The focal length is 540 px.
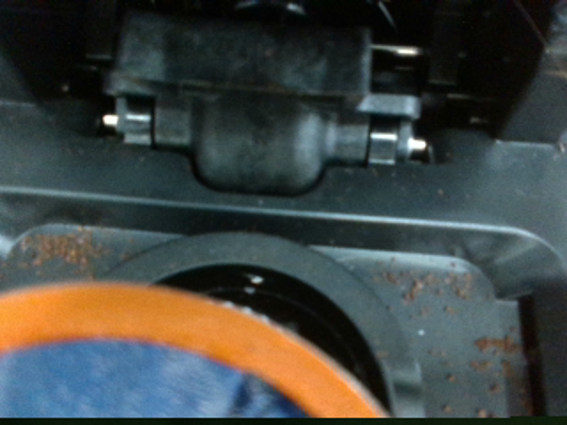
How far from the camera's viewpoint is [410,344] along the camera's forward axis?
3.59 inches

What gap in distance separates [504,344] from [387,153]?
0.124 ft

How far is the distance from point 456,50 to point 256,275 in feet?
0.187

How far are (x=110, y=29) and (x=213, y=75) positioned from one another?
0.048 meters

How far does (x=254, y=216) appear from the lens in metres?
0.092

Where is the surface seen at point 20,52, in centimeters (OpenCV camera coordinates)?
(-4.6, -2.7, 9.2)

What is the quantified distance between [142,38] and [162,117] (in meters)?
0.029

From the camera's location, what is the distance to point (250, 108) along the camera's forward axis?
0.289ft

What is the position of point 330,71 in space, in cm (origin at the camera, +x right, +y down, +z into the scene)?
(0.5, -1.7, 6.7)

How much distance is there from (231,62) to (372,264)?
0.046 metres

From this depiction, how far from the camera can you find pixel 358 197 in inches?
3.64

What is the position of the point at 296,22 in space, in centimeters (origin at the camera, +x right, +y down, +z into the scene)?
(0.1, -3.3, 9.5)

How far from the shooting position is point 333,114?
0.092 meters

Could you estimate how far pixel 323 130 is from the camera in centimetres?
9.2

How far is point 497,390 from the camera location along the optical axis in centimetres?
8.8

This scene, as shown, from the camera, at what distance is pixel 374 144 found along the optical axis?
9.5cm

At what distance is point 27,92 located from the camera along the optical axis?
0.318 feet

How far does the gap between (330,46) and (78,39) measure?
0.211 ft
